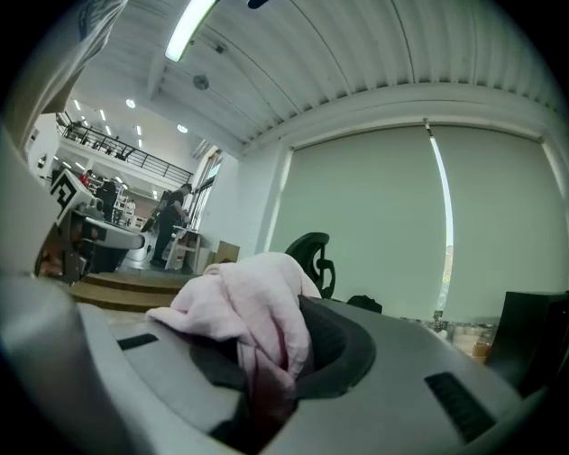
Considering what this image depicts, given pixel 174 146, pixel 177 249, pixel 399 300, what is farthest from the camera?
pixel 174 146

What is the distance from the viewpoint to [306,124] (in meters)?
1.598

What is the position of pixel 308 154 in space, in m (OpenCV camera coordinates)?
(0.335, -1.012, 1.736)

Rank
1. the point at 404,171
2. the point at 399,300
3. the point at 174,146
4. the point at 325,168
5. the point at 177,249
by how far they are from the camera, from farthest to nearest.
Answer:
the point at 174,146
the point at 177,249
the point at 325,168
the point at 404,171
the point at 399,300

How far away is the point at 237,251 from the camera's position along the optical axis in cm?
179.9

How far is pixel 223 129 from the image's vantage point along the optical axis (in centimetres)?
218.5

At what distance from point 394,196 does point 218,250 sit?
2.476 metres

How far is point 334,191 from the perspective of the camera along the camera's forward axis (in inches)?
54.06

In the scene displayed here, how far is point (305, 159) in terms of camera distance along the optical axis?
5.740 feet

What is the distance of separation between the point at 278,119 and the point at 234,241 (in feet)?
6.528

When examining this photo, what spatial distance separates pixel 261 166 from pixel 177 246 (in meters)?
1.980

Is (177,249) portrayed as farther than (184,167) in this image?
No

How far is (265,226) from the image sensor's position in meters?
1.674

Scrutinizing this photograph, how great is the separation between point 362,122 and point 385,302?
1838 mm

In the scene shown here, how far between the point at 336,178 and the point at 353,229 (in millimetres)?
599

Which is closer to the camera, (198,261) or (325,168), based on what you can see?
(325,168)

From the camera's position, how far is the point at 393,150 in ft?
3.420

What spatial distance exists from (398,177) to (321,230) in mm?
904

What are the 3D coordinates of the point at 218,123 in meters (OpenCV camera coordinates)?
(-1.233, -1.940, 2.046)

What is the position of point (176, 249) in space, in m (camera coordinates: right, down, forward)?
(-1.890, 0.375, 2.004)

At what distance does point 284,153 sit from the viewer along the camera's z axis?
1867mm

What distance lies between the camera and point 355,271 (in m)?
1.060

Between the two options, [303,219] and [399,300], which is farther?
[303,219]
